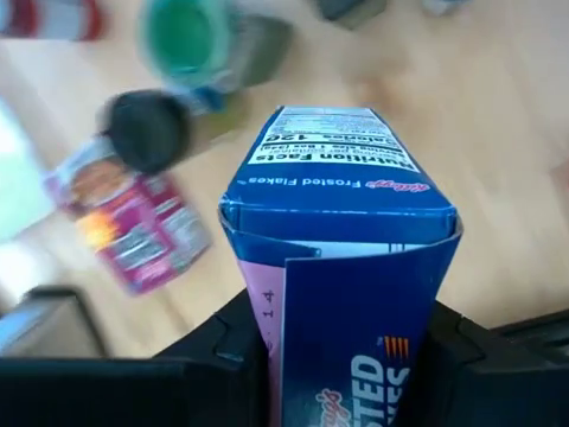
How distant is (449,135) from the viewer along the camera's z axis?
0.842ft

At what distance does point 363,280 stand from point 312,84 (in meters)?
0.229

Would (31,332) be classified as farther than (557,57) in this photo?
Yes

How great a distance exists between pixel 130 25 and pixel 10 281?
327mm

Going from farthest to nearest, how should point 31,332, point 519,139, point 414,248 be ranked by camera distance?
1. point 31,332
2. point 519,139
3. point 414,248

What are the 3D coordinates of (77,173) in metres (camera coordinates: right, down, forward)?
(-0.161, -0.031, 0.299)

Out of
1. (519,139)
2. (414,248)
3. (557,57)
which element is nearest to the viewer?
(414,248)

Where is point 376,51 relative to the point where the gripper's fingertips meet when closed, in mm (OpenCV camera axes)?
(49, -126, 141)

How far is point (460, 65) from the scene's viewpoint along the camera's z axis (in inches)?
9.46

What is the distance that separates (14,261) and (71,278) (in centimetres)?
7.3

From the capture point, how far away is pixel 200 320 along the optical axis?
0.378 metres

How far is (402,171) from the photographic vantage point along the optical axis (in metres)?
0.076

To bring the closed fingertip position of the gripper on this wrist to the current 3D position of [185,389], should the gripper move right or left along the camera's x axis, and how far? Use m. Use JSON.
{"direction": "left", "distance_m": 0.020}

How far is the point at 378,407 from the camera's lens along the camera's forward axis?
0.232ft

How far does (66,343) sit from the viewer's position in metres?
0.392

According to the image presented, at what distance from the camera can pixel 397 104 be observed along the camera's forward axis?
25.8 cm

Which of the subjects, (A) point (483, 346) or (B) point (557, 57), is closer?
(A) point (483, 346)

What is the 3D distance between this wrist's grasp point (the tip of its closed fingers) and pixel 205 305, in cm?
28.1

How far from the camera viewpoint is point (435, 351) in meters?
0.064

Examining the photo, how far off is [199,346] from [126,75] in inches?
11.65

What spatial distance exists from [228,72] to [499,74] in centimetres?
17.0

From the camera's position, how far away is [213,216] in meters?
0.329

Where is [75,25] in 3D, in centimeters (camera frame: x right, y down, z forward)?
(-14.5, -13.1, 26.7)

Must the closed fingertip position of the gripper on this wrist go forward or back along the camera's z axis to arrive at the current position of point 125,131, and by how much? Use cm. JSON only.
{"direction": "forward", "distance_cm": 9.0}

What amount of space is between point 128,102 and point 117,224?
141mm

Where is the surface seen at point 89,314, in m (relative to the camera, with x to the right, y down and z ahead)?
(-0.212, 0.111, 0.417)
